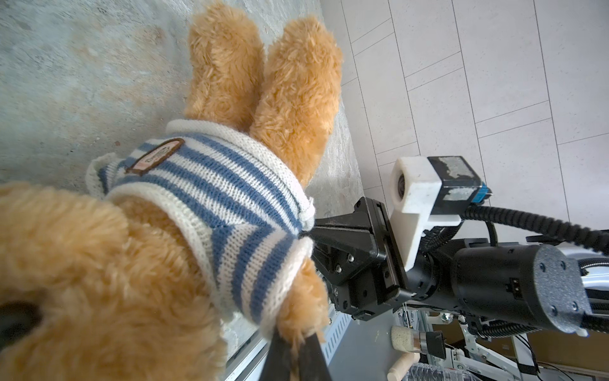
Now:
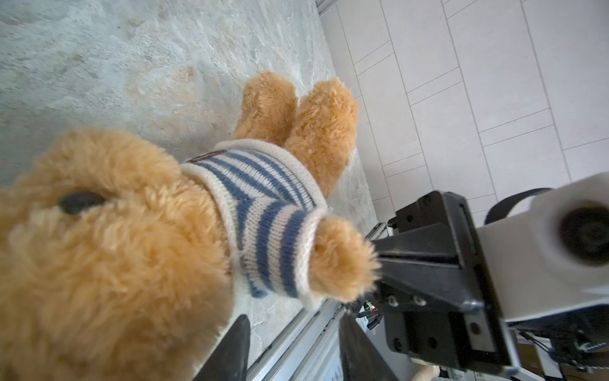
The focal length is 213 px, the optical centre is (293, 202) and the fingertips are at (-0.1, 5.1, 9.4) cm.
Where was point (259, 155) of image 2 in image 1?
[228, 150]
